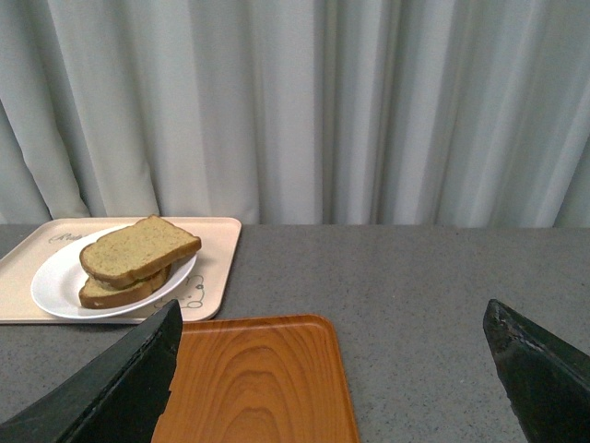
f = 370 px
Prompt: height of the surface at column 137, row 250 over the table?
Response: Around 7.5 cm.

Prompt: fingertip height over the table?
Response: Around 27.8 cm.

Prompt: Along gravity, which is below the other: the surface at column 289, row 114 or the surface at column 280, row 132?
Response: The surface at column 280, row 132.

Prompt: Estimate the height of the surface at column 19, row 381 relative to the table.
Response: Around 0.0 cm.

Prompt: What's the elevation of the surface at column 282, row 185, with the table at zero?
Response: Around 7.5 cm.

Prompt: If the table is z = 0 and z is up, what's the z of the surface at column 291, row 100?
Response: Around 23.0 cm.

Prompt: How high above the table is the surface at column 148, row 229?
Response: Around 7.4 cm.

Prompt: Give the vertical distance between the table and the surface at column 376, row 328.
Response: Around 0.0 cm.

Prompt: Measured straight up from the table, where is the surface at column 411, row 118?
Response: Around 19.6 cm.

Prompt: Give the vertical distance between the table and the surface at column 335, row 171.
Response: Around 9.5 cm.

